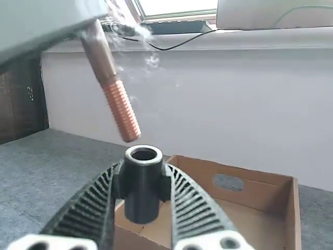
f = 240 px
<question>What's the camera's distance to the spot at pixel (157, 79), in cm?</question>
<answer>Roughly 51.1 cm from the viewpoint.</answer>
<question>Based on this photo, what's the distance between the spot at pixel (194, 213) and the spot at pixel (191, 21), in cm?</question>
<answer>Somewhere around 40.7 cm.</answer>
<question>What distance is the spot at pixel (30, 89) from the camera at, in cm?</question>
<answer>Somewhere near 70.2 cm.</answer>
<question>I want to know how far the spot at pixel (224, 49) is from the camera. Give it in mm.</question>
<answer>I'd estimate 416 mm.</answer>
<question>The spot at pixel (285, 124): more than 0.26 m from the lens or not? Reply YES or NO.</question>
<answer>YES.</answer>
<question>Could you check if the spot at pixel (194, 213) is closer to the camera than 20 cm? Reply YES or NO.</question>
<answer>YES.</answer>
